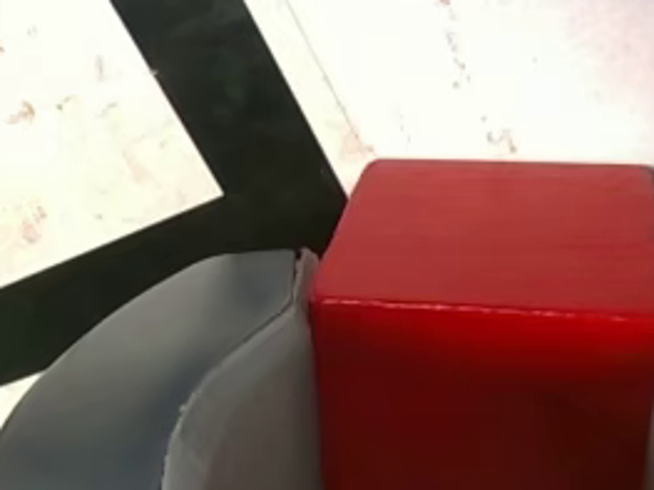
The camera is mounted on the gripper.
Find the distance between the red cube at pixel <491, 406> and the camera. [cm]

11.1 cm.

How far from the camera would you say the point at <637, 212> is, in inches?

Around 4.8 in.

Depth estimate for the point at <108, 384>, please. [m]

About 0.093 m from the camera.

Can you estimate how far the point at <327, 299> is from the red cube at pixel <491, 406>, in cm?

Close to 2.3 cm.

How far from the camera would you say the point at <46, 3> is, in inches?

It's about 5.7 in away.

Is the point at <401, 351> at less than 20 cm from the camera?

Yes

